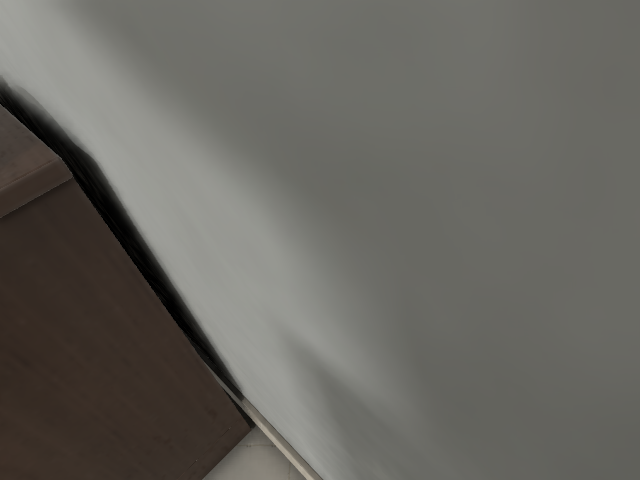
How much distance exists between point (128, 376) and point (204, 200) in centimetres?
40.4

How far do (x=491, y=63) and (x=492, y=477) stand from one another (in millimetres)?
157

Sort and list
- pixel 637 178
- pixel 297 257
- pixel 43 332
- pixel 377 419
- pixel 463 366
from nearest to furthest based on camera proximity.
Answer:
1. pixel 637 178
2. pixel 463 366
3. pixel 297 257
4. pixel 377 419
5. pixel 43 332

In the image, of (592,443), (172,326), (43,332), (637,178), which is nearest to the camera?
(637,178)

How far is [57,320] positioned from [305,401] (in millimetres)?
269

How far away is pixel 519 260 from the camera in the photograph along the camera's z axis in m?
0.09

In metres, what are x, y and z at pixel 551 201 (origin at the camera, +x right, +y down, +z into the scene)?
(0.039, -0.006, 0.073)

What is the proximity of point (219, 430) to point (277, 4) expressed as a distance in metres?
0.74

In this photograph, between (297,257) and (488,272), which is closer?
(488,272)

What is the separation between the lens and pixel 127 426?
56.5 centimetres

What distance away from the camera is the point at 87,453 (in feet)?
1.76

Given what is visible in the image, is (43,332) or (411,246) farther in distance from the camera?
(43,332)

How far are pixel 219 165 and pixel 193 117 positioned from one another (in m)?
0.02

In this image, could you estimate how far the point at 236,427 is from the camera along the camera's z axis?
74.8 cm

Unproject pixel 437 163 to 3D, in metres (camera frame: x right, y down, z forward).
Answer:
(0.023, -0.015, 0.087)

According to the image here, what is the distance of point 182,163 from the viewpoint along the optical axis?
8.18 inches

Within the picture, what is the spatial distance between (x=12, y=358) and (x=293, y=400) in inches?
10.83

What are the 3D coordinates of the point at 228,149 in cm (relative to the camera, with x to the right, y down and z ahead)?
(-3.3, -3.3, 15.8)

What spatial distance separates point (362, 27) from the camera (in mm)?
80

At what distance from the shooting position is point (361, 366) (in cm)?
19.7

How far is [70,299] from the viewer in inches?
17.15

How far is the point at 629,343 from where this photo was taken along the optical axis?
0.08 metres
